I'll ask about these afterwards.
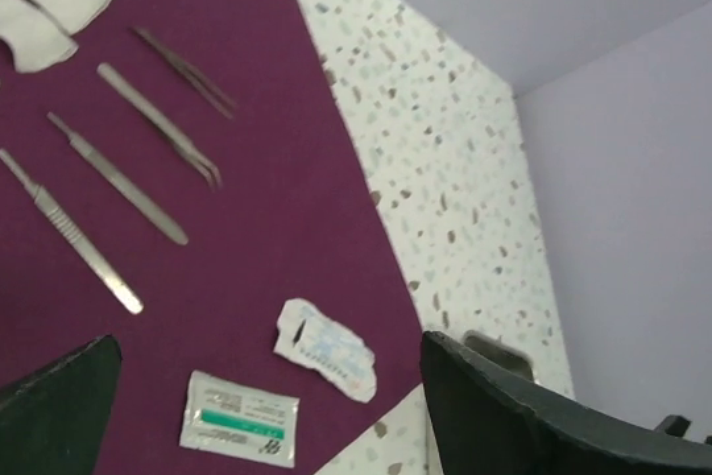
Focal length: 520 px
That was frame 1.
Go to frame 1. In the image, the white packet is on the left.
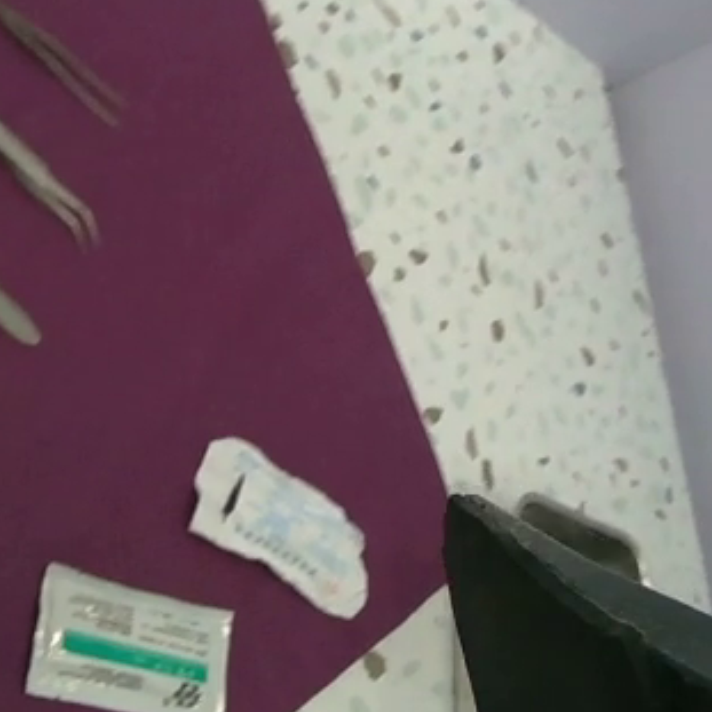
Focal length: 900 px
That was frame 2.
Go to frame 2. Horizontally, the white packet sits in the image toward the left.
